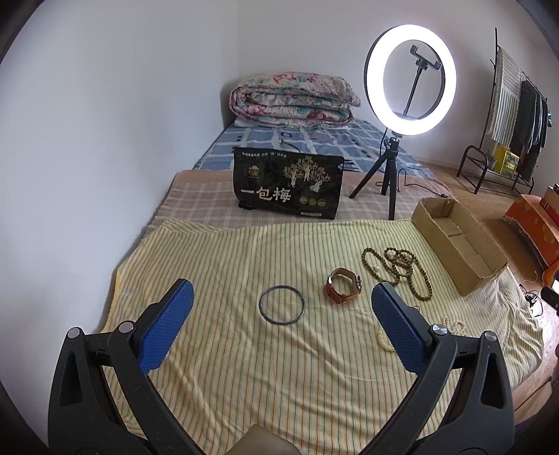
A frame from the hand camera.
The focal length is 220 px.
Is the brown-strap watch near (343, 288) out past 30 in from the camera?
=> no
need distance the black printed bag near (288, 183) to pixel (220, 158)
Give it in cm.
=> approx. 44.1 cm
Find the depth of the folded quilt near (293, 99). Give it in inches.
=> approx. 41.5 in
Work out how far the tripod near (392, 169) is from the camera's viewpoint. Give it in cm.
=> approx. 45.3 cm
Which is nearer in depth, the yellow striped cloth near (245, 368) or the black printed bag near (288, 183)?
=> the yellow striped cloth
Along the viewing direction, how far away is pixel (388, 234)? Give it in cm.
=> approx. 43.8 cm
